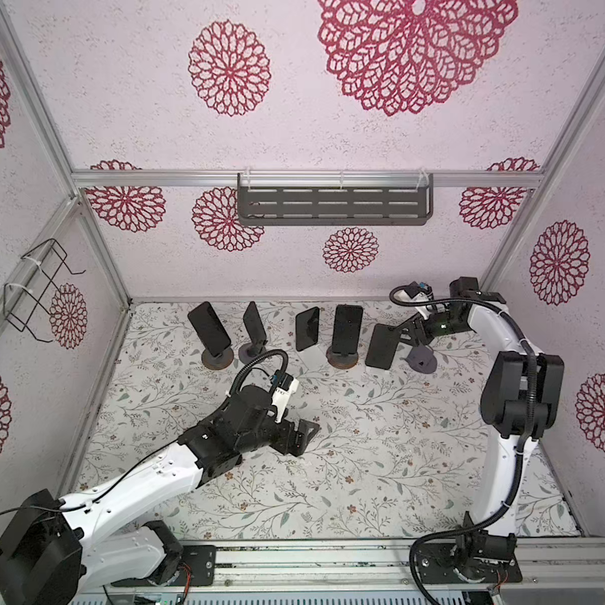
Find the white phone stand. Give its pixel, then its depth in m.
(314, 360), 1.085 m
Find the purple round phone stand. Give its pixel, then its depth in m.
(247, 352), 1.089 m
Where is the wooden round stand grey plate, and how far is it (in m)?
(342, 361), 1.081 m
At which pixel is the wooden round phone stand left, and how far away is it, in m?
(212, 362), 1.062 m
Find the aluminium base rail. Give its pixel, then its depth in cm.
(473, 566), 69.4 cm
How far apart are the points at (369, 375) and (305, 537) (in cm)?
44.9
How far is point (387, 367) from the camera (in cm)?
104.2
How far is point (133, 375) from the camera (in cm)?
105.4
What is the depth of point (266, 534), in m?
0.796
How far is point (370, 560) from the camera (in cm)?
77.3
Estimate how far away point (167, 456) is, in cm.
54.2
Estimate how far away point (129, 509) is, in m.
0.473
